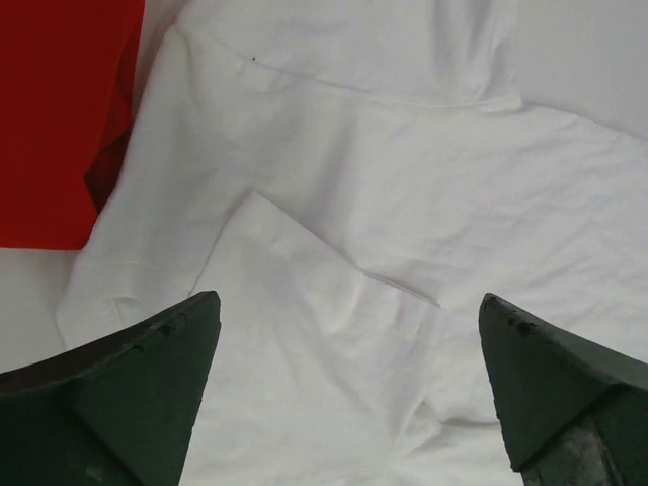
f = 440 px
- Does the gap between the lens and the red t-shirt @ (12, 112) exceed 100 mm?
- Yes.
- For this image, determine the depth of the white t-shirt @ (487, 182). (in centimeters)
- 27.2 cm.
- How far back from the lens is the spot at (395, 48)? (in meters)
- 0.255 m.
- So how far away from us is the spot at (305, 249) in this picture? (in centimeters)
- 25.1 cm.
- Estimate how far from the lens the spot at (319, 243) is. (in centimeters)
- 25.3 cm.
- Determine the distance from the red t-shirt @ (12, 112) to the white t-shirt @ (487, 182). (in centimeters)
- 25.4 cm.
